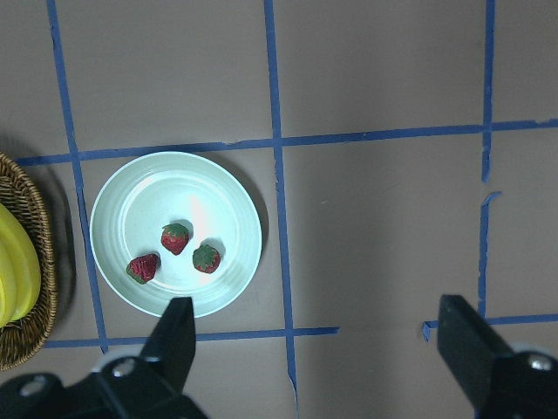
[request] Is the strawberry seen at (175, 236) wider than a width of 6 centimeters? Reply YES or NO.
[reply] NO
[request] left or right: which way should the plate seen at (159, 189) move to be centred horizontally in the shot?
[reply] right
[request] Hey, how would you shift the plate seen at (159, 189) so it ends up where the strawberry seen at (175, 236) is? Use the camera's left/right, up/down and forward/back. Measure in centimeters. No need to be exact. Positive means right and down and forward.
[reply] (3, 5, -2)
